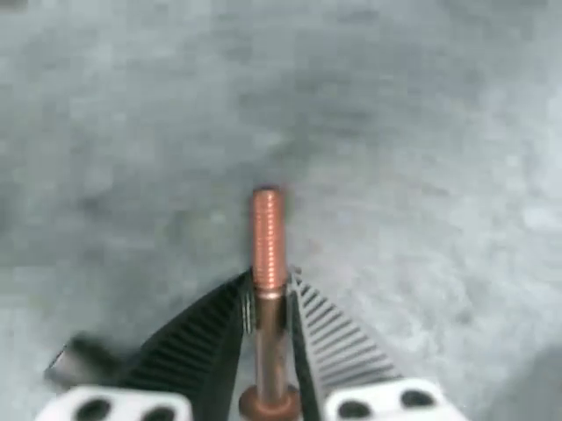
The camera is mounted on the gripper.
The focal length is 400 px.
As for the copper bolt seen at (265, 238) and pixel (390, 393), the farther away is the copper bolt seen at (265, 238).
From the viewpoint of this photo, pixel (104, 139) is 121 millimetres away.
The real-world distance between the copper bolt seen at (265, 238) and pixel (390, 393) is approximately 57 millimetres.
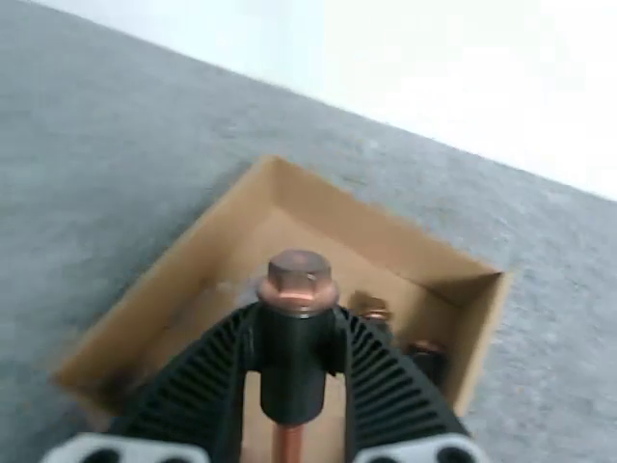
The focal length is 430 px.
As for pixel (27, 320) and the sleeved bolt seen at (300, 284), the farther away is pixel (27, 320).
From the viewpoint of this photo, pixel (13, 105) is 340 millimetres away.
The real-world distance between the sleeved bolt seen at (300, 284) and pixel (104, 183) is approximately 251 millimetres.
